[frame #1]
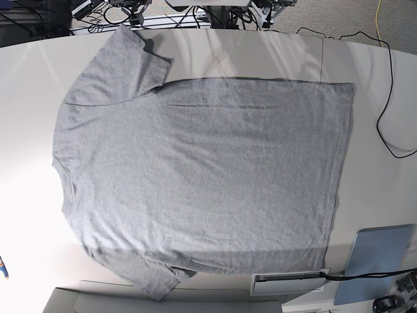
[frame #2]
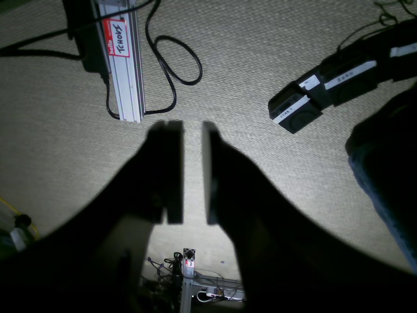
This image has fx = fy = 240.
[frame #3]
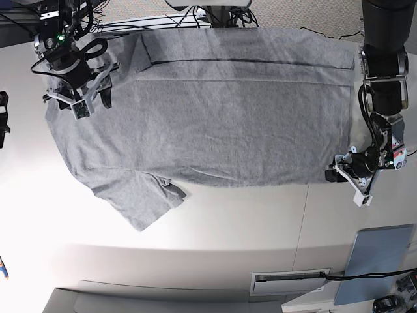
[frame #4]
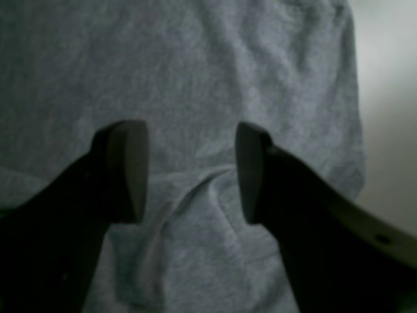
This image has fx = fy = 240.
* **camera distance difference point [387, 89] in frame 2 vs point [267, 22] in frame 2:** 0.094 m
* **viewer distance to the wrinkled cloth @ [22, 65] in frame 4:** 0.162 m
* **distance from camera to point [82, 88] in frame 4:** 0.173 m
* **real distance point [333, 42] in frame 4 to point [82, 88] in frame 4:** 0.234 m
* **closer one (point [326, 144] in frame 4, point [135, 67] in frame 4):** Point [135, 67] in frame 4
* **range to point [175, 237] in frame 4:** 0.191 m
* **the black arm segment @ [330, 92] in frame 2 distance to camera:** 0.601 m
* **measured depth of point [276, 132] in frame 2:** 0.746 m
